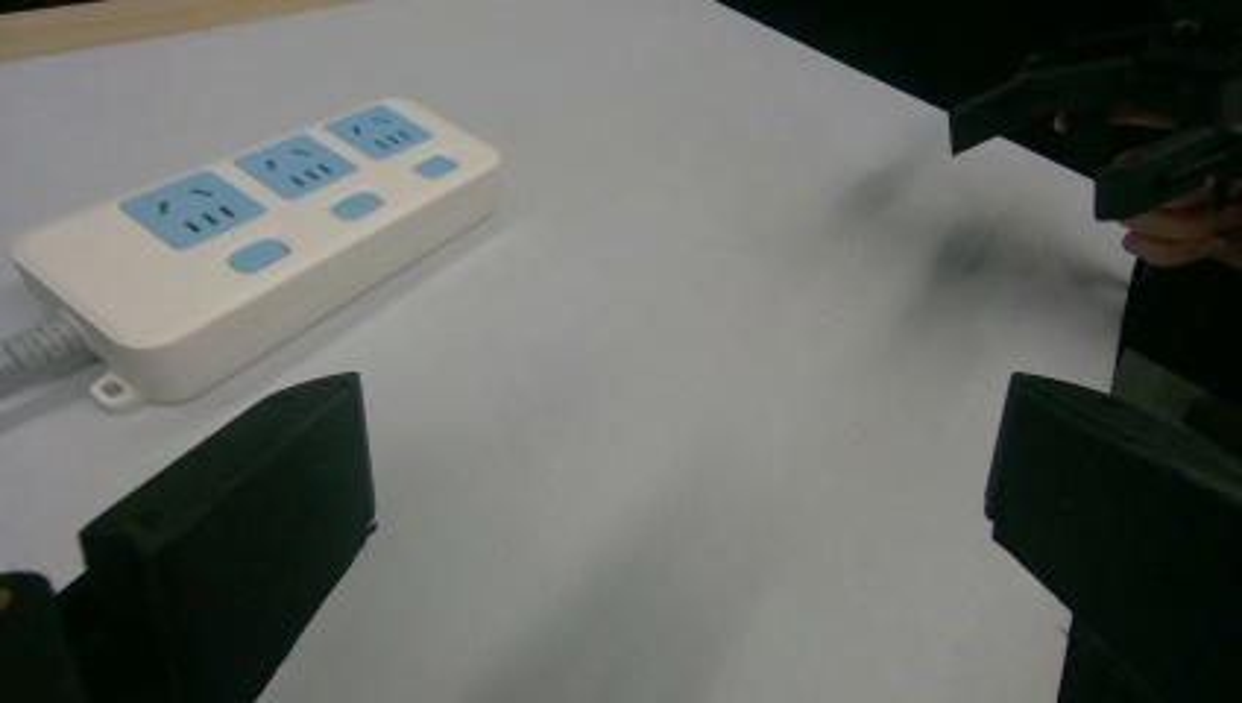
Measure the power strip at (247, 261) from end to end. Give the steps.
Actual size ≈ 16.0 cm
Edges: (78, 325), (498, 169)
Size in pixels = √((498 − 78)² + (325 − 169)²) = 448 px
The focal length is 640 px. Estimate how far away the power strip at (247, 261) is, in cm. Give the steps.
Distance = focal length × actual size / size in pixels = 640 × 16.0 / 448 = 22.9 cm
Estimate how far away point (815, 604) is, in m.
0.207
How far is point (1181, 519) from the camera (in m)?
0.060
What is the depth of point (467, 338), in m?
0.249
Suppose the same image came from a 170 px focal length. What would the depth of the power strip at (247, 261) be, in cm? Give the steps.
Distance = focal length × actual size / size in pixels = 170 × 16.0 / 448 = 6.1 cm
